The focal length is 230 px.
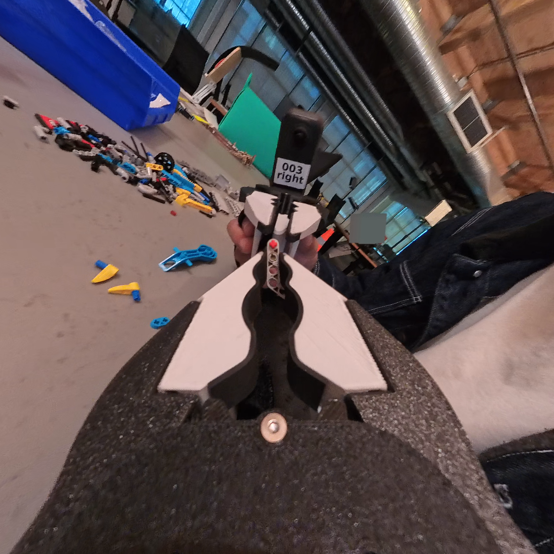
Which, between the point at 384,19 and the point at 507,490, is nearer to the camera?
the point at 507,490

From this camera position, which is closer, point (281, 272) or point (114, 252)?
point (281, 272)

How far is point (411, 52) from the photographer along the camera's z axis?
2736mm

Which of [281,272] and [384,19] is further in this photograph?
[384,19]

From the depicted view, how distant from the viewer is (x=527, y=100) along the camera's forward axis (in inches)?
93.99

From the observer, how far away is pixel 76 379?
133 millimetres

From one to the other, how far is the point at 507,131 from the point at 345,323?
17.213 ft

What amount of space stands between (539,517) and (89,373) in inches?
12.35

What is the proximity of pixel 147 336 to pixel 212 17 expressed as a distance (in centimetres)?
729.8

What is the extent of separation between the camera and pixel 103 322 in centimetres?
16.6

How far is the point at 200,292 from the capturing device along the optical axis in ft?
0.85

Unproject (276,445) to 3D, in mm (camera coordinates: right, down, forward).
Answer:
(0, 37, 51)

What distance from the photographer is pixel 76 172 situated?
251 mm

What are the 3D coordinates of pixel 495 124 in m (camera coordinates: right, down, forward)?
(3.160, -2.197, 3.355)

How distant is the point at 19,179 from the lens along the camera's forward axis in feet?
0.64

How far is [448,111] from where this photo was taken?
9.708ft

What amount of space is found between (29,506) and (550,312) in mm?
398

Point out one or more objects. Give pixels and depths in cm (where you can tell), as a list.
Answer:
- red pin (272, 243): 14.0 cm
- small blue connector (159, 322)
- counter (59, 314): 14.9 cm
- dark denim sleeve (449, 270): 30.3 cm
- blue bin (89, 59): 35.3 cm
